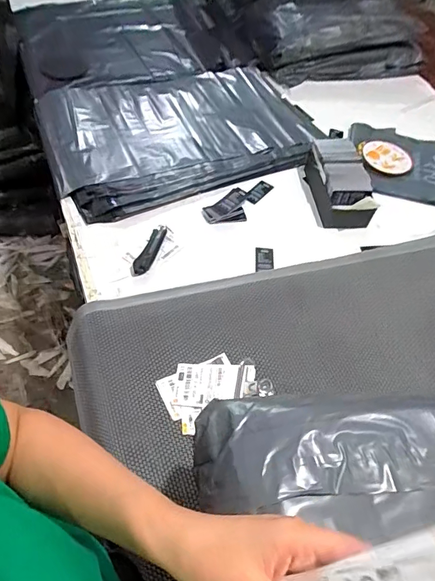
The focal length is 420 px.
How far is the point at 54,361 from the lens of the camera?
1.516 m

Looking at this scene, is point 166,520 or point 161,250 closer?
point 166,520

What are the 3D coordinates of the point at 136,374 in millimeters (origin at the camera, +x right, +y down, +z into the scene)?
(-170, 177, 849)

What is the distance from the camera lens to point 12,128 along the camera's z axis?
4.818 ft

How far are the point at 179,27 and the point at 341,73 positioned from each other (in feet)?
1.817

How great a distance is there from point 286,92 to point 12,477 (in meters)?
1.280

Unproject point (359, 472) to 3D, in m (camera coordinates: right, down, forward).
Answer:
(0.117, 0.151, 0.341)

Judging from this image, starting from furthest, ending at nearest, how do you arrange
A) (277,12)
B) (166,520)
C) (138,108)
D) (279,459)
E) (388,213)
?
1. (277,12)
2. (138,108)
3. (388,213)
4. (279,459)
5. (166,520)

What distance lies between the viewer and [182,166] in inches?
41.38

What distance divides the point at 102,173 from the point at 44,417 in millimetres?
746

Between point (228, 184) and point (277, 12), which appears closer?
point (228, 184)

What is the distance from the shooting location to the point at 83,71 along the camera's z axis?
1225 mm

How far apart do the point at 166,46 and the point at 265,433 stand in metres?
1.388

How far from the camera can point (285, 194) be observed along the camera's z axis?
1.046 metres

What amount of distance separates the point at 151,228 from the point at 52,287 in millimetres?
959

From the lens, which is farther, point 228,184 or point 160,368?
point 228,184

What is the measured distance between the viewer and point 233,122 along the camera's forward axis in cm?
123.3

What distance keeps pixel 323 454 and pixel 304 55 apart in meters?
1.326

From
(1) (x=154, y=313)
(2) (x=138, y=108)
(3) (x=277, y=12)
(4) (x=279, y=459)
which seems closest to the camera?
(4) (x=279, y=459)

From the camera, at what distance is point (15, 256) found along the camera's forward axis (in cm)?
177.7

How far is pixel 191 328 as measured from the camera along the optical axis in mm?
841

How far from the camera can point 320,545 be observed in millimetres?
224

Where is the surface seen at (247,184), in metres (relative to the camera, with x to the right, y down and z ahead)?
(0.068, -0.246, 1.042)
